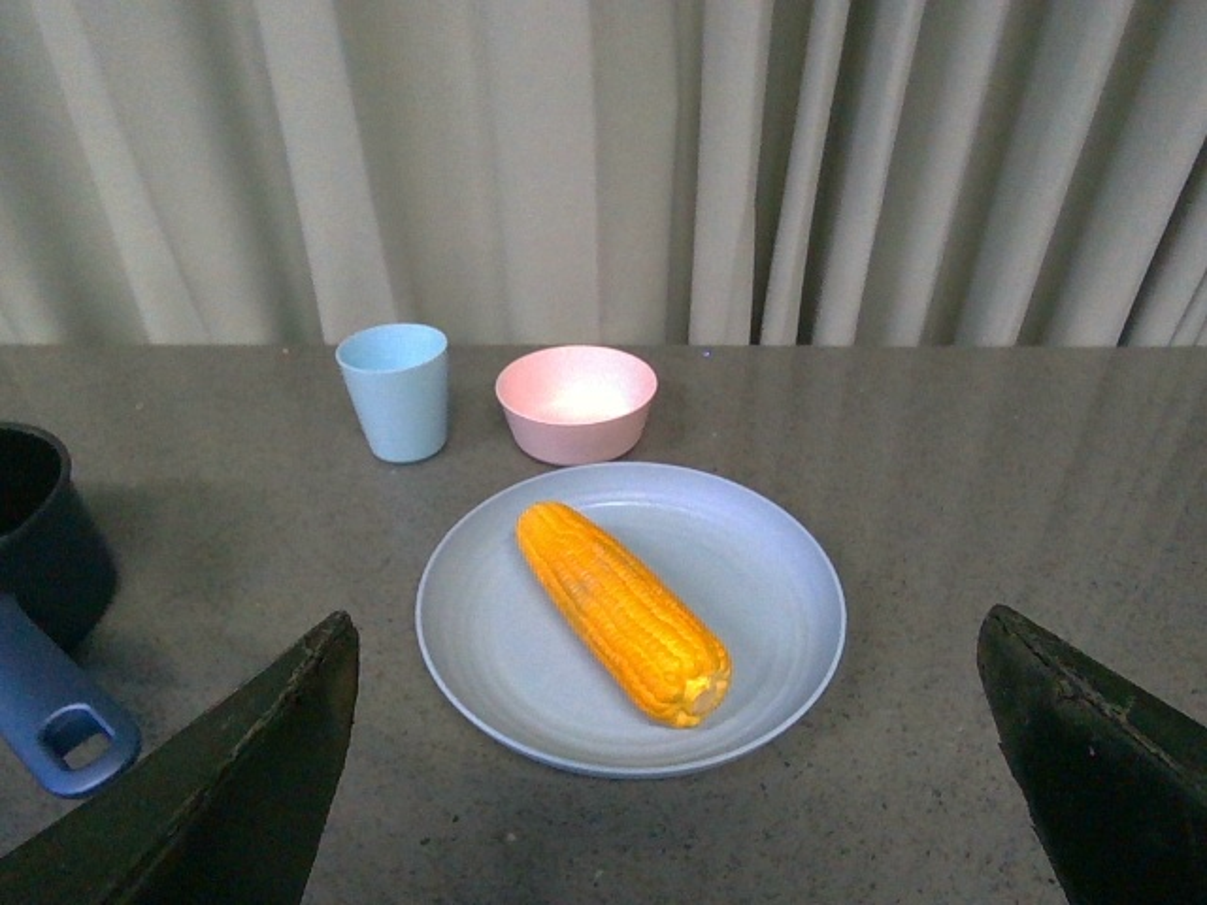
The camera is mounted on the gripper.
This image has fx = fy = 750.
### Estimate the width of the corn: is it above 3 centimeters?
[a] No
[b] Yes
b

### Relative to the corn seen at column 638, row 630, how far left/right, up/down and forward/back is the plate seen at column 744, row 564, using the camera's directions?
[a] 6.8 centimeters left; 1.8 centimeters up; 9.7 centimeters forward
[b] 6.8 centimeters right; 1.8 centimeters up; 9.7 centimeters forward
b

